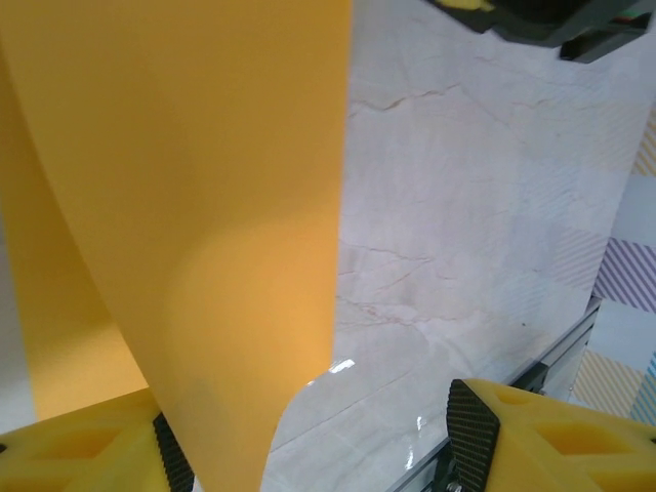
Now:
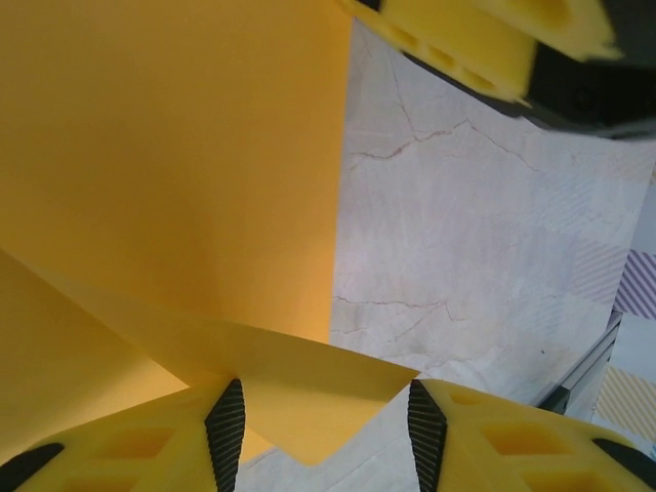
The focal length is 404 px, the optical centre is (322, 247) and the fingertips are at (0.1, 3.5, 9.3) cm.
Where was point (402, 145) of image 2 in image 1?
[398, 99]
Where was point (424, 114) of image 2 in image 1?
[421, 72]
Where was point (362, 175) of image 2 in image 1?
[361, 123]
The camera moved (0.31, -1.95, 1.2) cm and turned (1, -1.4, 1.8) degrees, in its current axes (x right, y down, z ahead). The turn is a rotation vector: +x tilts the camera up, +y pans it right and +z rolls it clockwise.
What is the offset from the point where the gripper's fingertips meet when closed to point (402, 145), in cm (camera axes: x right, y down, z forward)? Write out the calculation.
Match in image 1: (398, 99)
Lens distortion: small
Corrected for the turn = (398, 99) rotated by (-1, 1.4, -1.8) degrees = (403, 104)
Parallax in y = 104 - 145 = -41 px
Pixels from centre = 104 - 247 = -143 px
Depth = (focal length × move down - pixels from centre × move ahead) / parallax = (404 × (-1.95) - (-143) × 1.2) / (-41) = (-787.8 - (-171.6)) / (-41) = -616.2 / (-41) = 15.0 cm
Right of the camera = (x - centre x) × depth / focal length = (402 - 322) × 15.0 / 404 = 3.0 cm
Down from the camera = (y - centre y) × depth / focal length = (145 - 247) × 15.0 / 404 = -3.8 cm
Offset = (right, down, depth) - fingertips = (3.0, -3.8, 15.0) - (0.1, 3.5, 9.3) = (2.9, -7.3, 5.7) cm
Is that point where the fingertips would close? no
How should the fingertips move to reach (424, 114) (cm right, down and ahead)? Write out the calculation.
Match in image 1: (421, 72)
Lens distortion: small
Corrected for the turn = (421, 72) rotated by (-1, 1.4, -1.8) degrees = (425, 76)
Parallax in y = 76 - 114 = -38 px
Pixels from centre = 76 - 247 = -171 px
Depth = (focal length × move down - pixels from centre × move ahead) / parallax = (404 × (-1.95) - (-171) × 1.2) / (-38) = (-787.8 - (-205.2)) / (-38) = -582.6 / (-38) = 15.3 cm
Right of the camera = (x - centre x) × depth / focal length = (424 - 322) × 15.3 / 404 = 3.9 cm
Down from the camera = (y - centre y) × depth / focal length = (114 - 247) × 15.3 / 404 = -5.0 cm
Offset = (right, down, depth) - fingertips = (3.9, -5.0, 15.3) - (0.1, 3.5, 9.3) = (3.8, -8.5, 6.0) cm
Is that point where the fingertips would close? no
